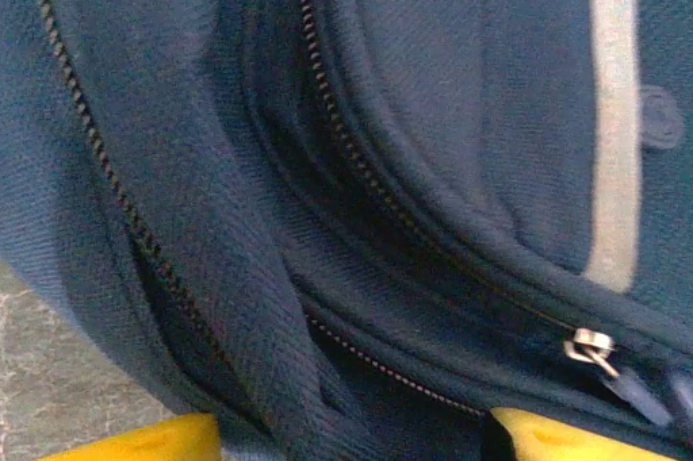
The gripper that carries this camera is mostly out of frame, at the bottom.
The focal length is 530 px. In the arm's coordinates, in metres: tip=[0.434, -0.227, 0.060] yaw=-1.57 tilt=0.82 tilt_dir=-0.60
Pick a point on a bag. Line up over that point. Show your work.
Bag: pixel (299, 267)
Spot straight below the gripper: (349, 438)
Offset right in the image: about -0.009 m
Offset up in the image: about 0.030 m
Image right, in the arm's axes = (cos(yaw), sin(yaw)) = (cos(-1.57), sin(-1.57)) = (0.001, -1.000)
Image up, in the arm's axes = (-sin(yaw), cos(yaw)) = (1.000, 0.001)
Move = offset right * image right + offset up * image up = -0.009 * (0.001, -1.000) + 0.030 * (1.000, 0.001) = (0.030, 0.009) m
New position = tip + move = (0.434, -0.227) + (0.030, 0.009) = (0.464, -0.218) m
Length of the move = sqrt(0.030^2 + 0.009^2) = 0.031 m
Lined up to begin with (within 0.02 m)? 0.031 >= 0.02, so no
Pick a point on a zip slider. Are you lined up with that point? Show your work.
Zip slider: pixel (590, 348)
Spot straight below the gripper: (349, 438)
Offset right in the image: about 0.047 m
Offset up in the image: about 0.015 m
Image right, in the arm's axes = (cos(yaw), sin(yaw)) = (cos(-1.57), sin(-1.57)) = (0.001, -1.000)
Image up, in the arm's axes = (-sin(yaw), cos(yaw)) = (1.000, 0.001)
Move = offset right * image right + offset up * image up = 0.047 * (0.001, -1.000) + 0.015 * (1.000, 0.001) = (0.015, -0.047) m
New position = tip + move = (0.434, -0.227) + (0.015, -0.047) = (0.449, -0.274) m
Length of the move = sqrt(0.015^2 + (-0.047)^2) = 0.049 m
Lined up (within 0.02 m)? 0.049 >= 0.02, so no
